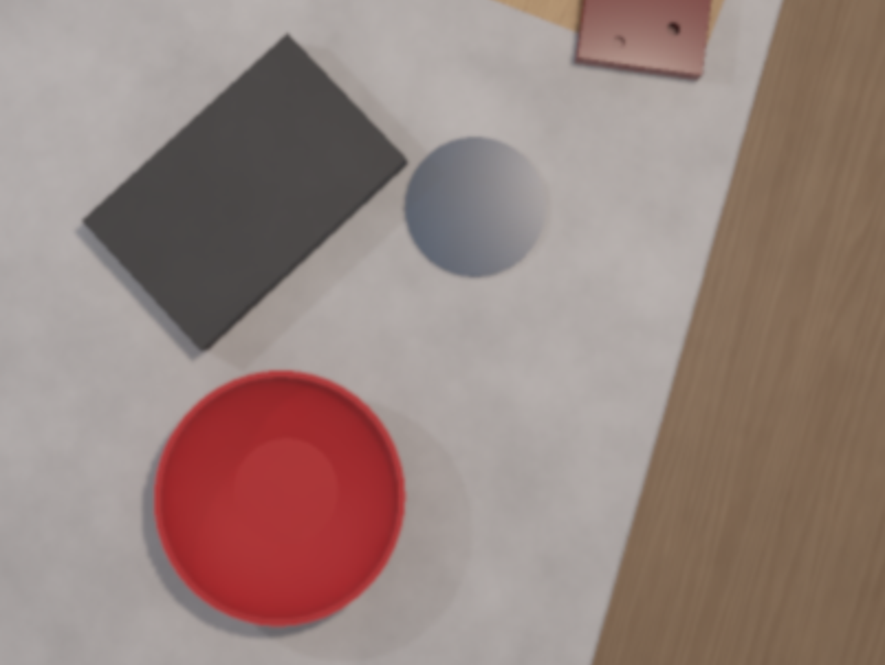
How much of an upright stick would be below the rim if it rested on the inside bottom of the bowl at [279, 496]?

0.041 metres.

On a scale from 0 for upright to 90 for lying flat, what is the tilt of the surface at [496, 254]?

90 deg.

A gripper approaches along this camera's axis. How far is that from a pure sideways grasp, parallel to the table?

89 deg.

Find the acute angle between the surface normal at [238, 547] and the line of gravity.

31 deg.

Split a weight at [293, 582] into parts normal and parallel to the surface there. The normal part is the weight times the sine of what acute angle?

52 deg.

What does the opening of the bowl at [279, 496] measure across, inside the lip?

0.145 metres.

